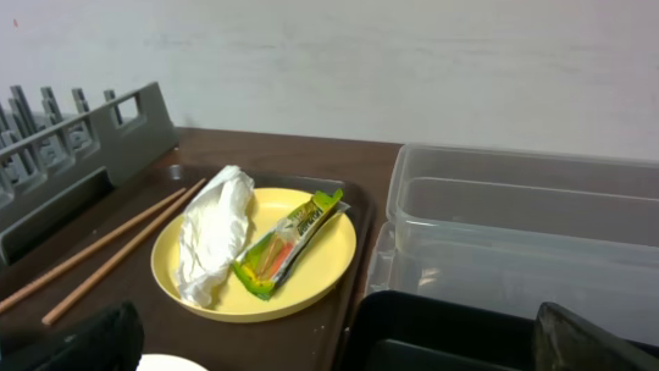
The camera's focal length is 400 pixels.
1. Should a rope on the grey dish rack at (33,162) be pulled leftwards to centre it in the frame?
No.
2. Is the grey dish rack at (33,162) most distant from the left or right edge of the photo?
Right.
